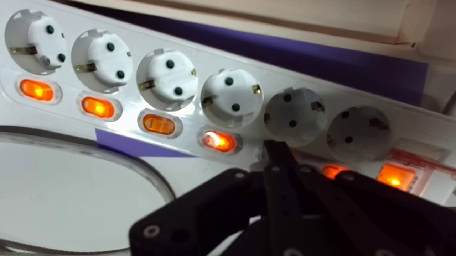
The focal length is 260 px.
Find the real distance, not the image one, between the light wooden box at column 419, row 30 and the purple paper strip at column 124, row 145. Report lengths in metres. 0.228
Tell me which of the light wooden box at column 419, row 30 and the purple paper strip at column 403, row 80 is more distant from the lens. purple paper strip
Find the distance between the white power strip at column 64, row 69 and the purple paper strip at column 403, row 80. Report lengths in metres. 0.236
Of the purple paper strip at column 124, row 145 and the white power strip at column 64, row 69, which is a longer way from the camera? purple paper strip
